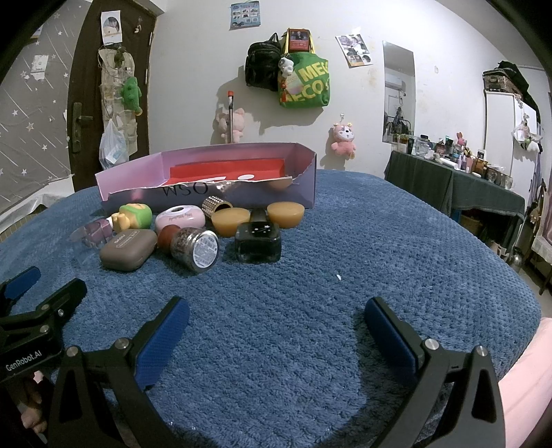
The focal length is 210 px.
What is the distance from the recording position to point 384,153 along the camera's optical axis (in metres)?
1.354

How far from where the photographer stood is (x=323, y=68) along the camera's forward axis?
3.160 feet

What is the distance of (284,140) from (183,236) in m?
1.370

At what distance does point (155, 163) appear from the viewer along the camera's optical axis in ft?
1.274

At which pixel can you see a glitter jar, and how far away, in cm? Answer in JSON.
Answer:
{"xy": [195, 246], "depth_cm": 13.6}

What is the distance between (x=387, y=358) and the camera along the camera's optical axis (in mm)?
74

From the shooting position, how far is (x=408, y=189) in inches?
45.64

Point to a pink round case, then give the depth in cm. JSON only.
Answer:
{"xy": [179, 217], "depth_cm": 17.8}

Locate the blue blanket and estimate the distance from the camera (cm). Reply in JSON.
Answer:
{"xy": [397, 248], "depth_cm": 17.0}

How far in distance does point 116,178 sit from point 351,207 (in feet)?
1.215

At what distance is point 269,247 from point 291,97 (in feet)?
4.135

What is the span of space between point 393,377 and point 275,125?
4.806 ft

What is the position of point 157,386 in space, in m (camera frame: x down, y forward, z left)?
(0.067, 0.067, 0.054)

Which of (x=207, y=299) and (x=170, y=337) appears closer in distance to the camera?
(x=170, y=337)

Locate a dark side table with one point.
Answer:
[455,183]

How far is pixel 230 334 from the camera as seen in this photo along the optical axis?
0.326ft

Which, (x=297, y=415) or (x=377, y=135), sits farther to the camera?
(x=377, y=135)

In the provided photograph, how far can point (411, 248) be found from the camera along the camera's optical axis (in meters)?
0.169

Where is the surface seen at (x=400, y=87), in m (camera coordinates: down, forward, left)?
(-1.153, 1.082, -0.935)

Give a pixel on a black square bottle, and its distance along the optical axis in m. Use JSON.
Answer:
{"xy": [258, 241], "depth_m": 0.147}

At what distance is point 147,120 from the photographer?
3.909 feet
